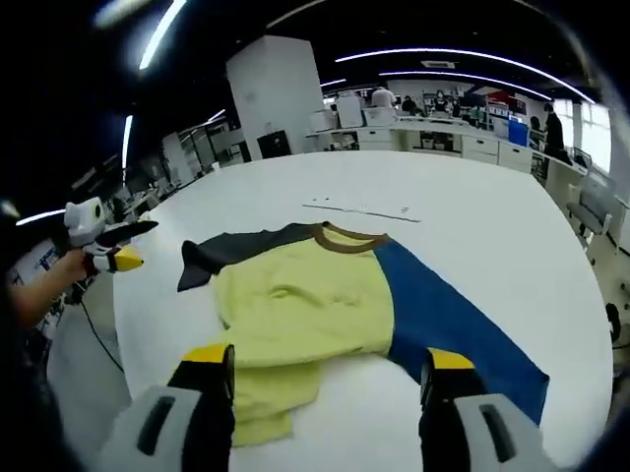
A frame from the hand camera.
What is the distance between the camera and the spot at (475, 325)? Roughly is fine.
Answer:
~18 cm
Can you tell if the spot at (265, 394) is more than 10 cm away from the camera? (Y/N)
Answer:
Y
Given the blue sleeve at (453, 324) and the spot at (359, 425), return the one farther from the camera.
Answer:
the blue sleeve at (453, 324)
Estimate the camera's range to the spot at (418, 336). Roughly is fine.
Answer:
~18 cm
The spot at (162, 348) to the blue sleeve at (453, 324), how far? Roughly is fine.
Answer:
~42 cm
